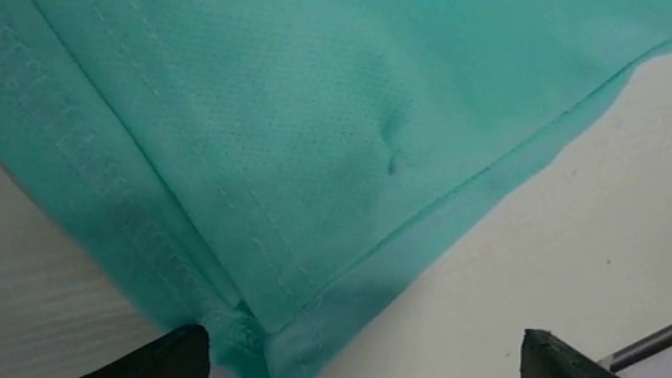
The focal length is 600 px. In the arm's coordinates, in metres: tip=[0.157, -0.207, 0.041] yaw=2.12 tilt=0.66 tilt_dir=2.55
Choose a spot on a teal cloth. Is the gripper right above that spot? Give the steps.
Teal cloth: at (264, 103)
Spot straight below the gripper: (312, 291)
Gap right in the image ≈ -0.005 m
Gap up in the image ≈ 0.053 m
Image right, in the arm's axes = (cos(yaw), sin(yaw)) = (cos(2.12), sin(2.12)) = (-0.522, 0.853)
Image up, in the arm's axes = (-sin(yaw), cos(yaw)) = (-0.853, -0.522)
Move = gap right × image right + gap up × image up = -0.005 × (-0.522, 0.853) + 0.053 × (-0.853, -0.522) = (-0.043, -0.032) m
Target = tip + move = (0.157, -0.207) + (-0.043, -0.032) = (0.114, -0.239) m
Length of the move = √((-0.043)² + (-0.032)²) = 0.054 m
Lined up (within 0.02 m)? 0.054 ≥ 0.02, so no
